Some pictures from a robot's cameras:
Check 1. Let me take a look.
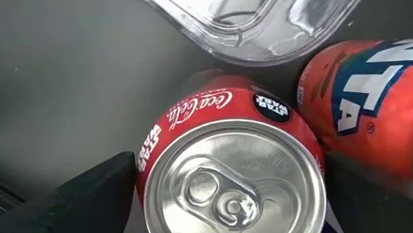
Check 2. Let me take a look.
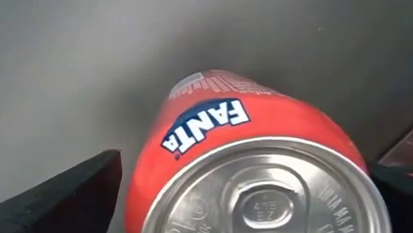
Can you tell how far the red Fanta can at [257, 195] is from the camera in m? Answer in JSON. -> {"value_m": 0.066}
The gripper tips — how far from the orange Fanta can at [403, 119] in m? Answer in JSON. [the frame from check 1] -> {"value_m": 0.057}
